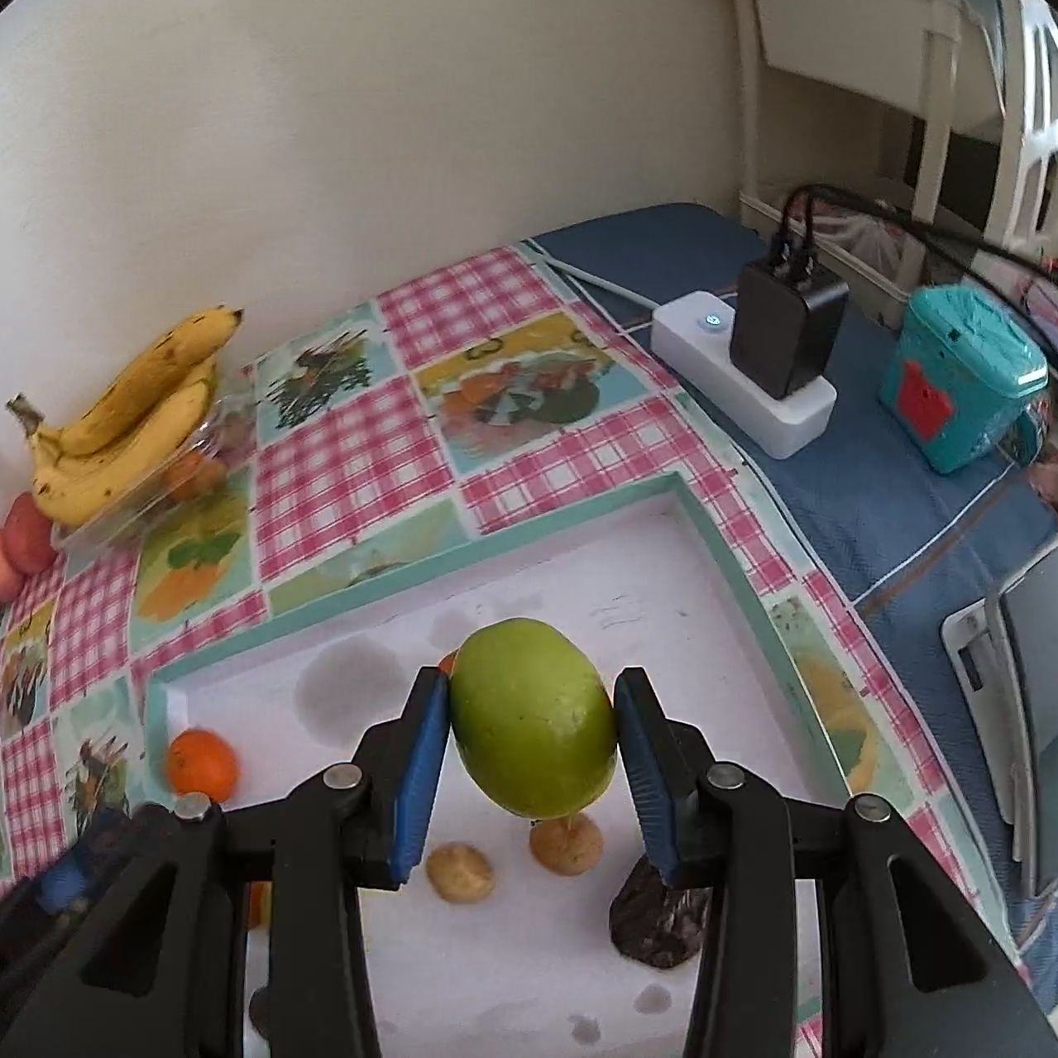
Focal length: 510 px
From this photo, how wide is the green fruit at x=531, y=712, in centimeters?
3.7 cm, roughly.

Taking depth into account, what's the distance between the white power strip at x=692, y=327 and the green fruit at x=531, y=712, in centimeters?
approx 24.7 cm

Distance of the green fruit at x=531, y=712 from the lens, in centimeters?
10.6 cm from the camera.

